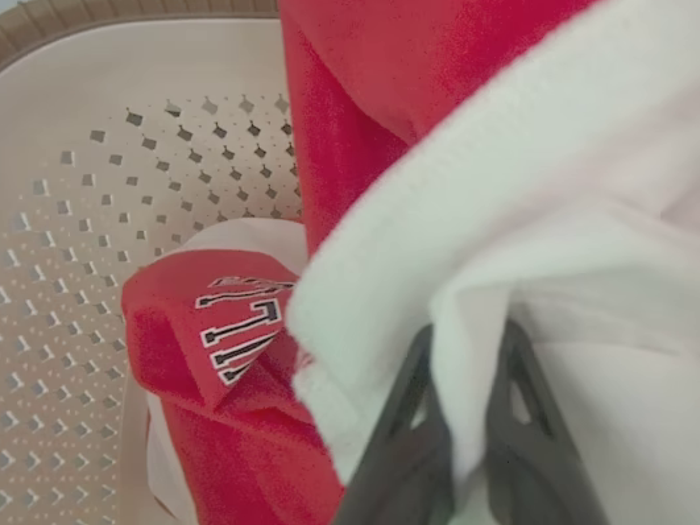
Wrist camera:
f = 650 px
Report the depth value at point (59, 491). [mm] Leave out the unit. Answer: 251
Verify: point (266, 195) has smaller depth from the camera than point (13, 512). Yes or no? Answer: No
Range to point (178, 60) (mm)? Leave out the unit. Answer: 214
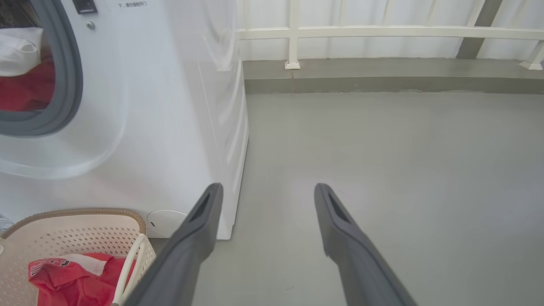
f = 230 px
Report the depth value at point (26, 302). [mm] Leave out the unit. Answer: 372
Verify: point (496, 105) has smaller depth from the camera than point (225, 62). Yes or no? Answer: No
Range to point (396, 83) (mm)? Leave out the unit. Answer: 1043
